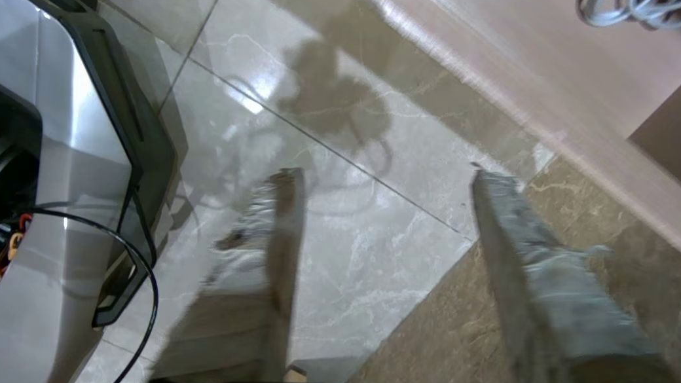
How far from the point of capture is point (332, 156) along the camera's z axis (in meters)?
0.601

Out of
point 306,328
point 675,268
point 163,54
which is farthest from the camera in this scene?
point 306,328

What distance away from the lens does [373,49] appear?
54.4cm

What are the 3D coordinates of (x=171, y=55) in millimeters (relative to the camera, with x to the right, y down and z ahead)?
(-215, -173, 550)

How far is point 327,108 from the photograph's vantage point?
573mm

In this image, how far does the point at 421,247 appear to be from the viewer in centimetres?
66.4

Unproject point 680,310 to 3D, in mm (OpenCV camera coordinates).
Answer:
(305, 106, 360)

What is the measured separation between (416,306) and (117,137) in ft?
1.727

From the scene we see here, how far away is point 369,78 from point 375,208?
0.626ft

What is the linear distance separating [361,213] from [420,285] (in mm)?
172

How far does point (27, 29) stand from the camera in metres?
0.382

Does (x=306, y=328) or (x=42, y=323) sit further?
(x=306, y=328)

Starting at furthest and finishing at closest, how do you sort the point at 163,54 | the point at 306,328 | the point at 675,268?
the point at 306,328 > the point at 163,54 > the point at 675,268

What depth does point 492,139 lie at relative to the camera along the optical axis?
594mm

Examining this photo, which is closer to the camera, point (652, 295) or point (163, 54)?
point (652, 295)

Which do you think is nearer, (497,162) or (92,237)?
(92,237)

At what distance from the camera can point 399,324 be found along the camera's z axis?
0.744 metres

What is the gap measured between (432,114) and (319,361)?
489 millimetres

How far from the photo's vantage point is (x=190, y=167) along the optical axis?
618 mm

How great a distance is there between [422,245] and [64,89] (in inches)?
19.70

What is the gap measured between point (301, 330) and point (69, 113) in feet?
1.667

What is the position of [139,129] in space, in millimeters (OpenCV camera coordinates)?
(-220, -67, 471)

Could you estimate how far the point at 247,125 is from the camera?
0.585 meters
